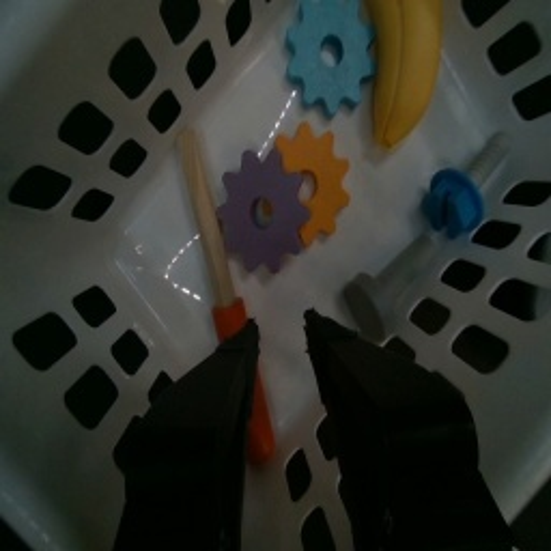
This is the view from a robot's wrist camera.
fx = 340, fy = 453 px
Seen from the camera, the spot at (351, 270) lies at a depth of 21.1 cm.
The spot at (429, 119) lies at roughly 20.4 cm from the camera.
